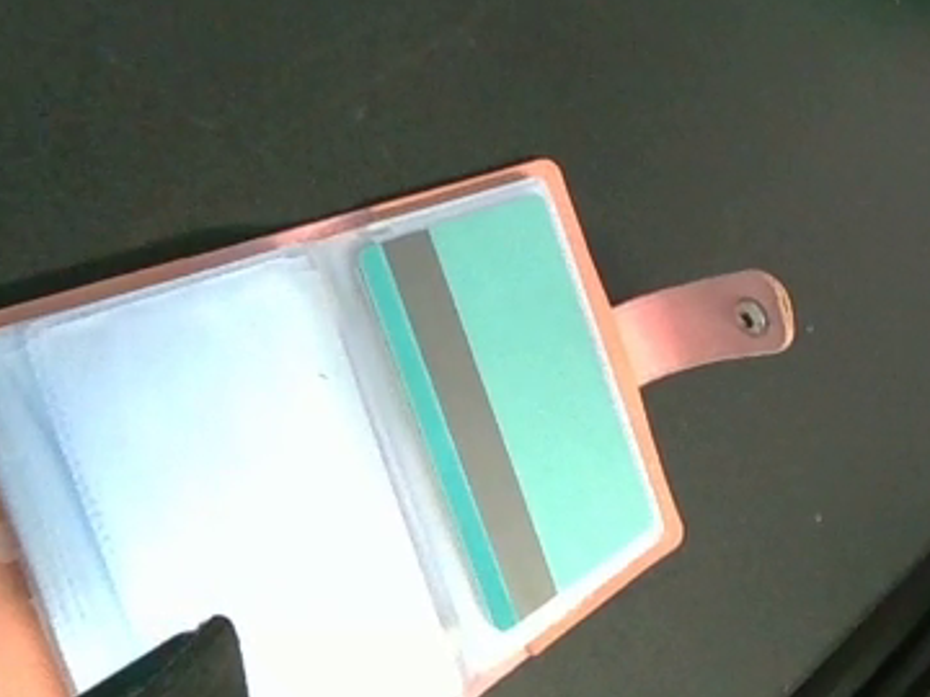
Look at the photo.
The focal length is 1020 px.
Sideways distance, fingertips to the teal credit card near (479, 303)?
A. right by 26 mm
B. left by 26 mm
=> B
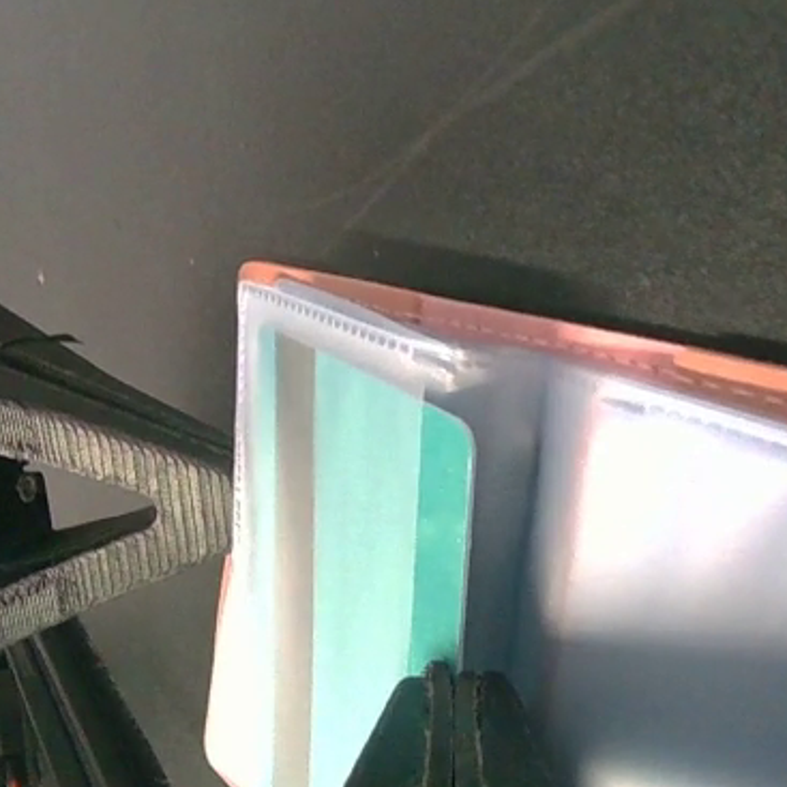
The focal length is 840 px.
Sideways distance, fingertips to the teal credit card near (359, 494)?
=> Left by 13 mm.
